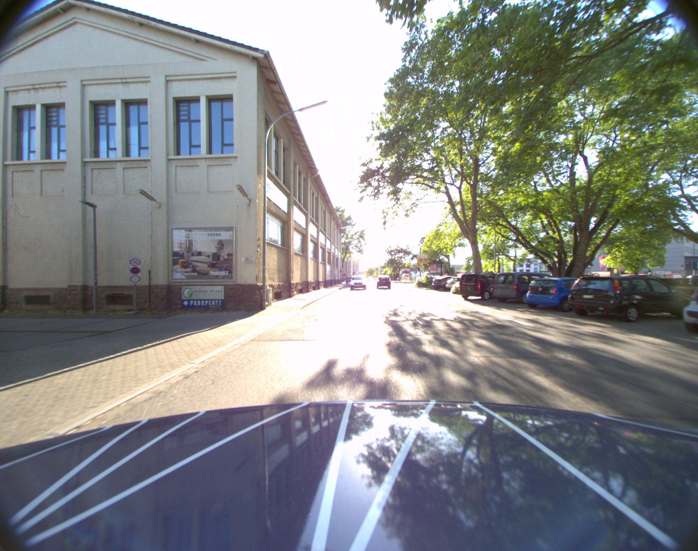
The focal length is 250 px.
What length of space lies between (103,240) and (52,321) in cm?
383

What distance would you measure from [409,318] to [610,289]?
22.4 feet

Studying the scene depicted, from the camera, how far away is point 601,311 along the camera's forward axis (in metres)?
8.43

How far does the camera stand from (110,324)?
369 inches

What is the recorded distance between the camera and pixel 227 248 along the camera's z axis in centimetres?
1097

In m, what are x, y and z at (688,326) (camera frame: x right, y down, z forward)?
(8.97, 1.28, 6.51)

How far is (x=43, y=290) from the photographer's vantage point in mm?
11561

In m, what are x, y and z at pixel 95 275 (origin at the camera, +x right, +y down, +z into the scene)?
(-11.58, -0.12, 11.13)

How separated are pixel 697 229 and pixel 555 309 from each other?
2827 centimetres

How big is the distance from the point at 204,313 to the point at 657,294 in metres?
17.4

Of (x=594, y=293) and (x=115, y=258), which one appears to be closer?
(x=594, y=293)

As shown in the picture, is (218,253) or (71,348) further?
(218,253)

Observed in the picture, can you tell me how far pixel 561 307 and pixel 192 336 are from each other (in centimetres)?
1401

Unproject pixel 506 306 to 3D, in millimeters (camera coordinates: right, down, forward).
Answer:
(8404, 1511, 13234)

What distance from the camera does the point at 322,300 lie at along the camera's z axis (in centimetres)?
1697

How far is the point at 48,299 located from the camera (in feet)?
38.0

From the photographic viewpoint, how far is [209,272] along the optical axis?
11.0 m

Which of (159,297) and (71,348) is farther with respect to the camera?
(159,297)

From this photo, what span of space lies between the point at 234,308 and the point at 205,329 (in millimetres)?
2918

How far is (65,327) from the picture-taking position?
8990 mm

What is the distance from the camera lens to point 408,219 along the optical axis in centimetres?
2835

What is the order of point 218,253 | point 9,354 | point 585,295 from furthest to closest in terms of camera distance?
point 218,253 > point 585,295 > point 9,354

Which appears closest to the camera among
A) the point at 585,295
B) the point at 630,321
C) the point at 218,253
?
the point at 630,321
